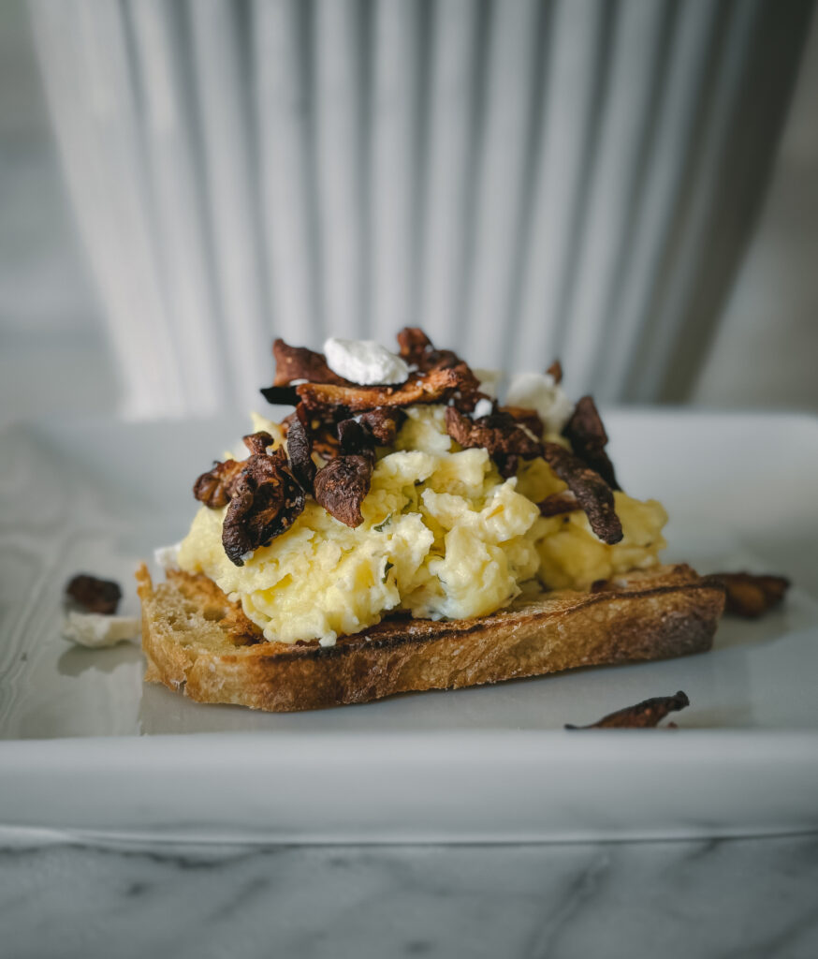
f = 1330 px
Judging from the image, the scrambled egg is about 10.1 cm long.
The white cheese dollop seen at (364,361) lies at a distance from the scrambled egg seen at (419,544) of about 4.5 cm.
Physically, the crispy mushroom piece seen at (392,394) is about 3.8 cm in length.
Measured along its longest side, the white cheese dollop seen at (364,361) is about 1.9 cm.
